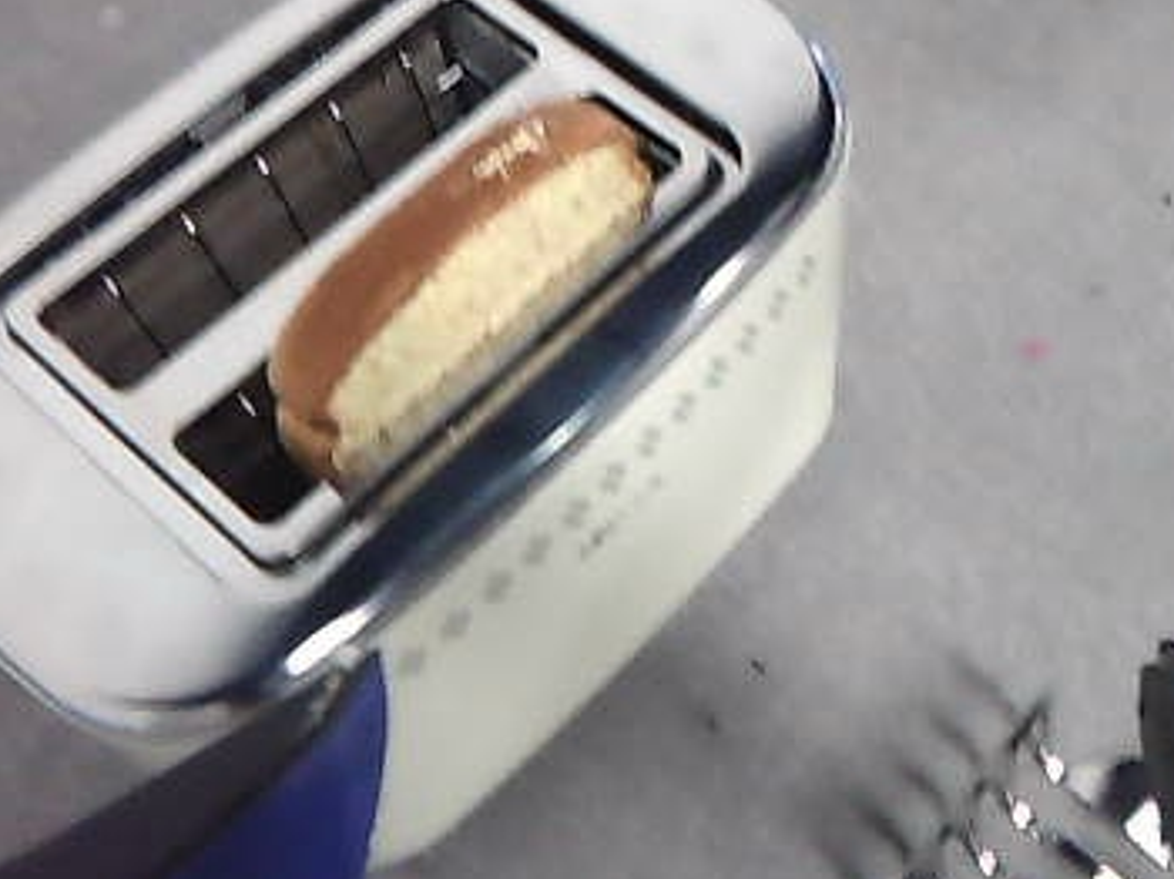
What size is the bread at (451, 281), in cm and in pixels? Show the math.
Physical size ≈ 10.6 cm
Endpoints: (283, 440), (617, 125)
Apparent size = sqrt((617 - 283)^2 + (440 - 125)^2) = 459 px
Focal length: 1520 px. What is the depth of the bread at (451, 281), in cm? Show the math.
Depth = focal length * physical size / apparent size = 1520 * 10.6 / 459 = 35.1 cm
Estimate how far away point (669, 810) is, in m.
0.498
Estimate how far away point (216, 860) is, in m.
0.081
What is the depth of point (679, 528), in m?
0.461
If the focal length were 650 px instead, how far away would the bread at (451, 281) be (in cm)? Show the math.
Depth = focal length * physical size / apparent size = 650 * 10.6 / 459 = 15.0 cm
